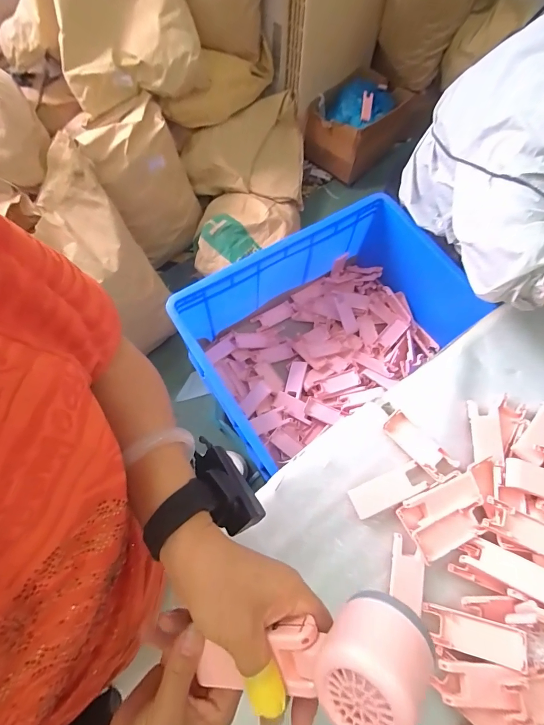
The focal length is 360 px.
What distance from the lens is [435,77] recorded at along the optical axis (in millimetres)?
1670

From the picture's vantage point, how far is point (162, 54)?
3.366 feet

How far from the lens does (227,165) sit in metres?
1.35

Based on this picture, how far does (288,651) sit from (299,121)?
5.770ft

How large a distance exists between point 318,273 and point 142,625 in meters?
0.77

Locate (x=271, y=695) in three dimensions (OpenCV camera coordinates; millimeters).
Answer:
(0, 208, 225)

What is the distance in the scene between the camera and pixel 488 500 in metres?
0.46

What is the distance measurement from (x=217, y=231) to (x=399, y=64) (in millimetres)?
1084

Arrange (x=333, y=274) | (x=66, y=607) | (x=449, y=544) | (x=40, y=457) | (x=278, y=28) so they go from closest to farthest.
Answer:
1. (x=40, y=457)
2. (x=66, y=607)
3. (x=449, y=544)
4. (x=333, y=274)
5. (x=278, y=28)

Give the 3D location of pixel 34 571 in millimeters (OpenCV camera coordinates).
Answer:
(-131, 116, 200)

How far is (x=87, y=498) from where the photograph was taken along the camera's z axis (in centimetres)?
22.0

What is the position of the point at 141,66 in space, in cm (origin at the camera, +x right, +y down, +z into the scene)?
(-37.4, -85.0, 103.8)

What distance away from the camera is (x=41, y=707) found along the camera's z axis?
202 millimetres

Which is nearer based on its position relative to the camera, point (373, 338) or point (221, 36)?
point (373, 338)

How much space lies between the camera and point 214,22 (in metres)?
1.24

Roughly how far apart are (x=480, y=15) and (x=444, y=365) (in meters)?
1.81

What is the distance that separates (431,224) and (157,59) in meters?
0.92

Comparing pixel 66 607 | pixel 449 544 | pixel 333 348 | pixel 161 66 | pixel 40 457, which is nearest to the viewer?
pixel 40 457

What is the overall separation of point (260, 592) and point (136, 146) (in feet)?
4.08

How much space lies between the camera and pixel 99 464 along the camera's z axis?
0.745 ft

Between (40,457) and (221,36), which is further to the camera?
(221,36)

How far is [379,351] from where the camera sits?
33.38 inches
